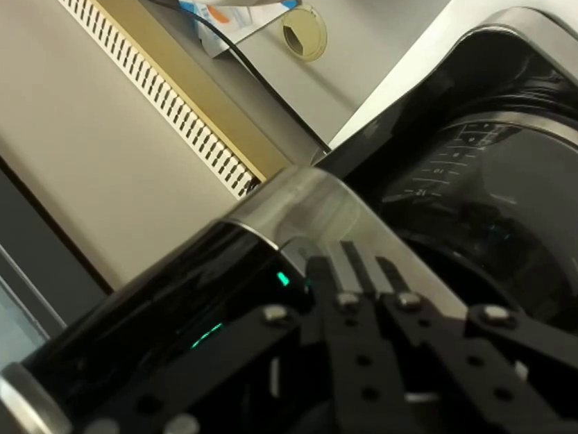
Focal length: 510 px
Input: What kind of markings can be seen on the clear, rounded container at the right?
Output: It has a column of pale measuring lines with numbers beside them.
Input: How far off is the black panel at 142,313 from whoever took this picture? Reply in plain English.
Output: About 16.1 cm from the camera.
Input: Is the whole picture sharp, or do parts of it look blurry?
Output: Parts look blurry, especially up close
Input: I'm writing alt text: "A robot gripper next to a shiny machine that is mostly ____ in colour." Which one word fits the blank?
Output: Black
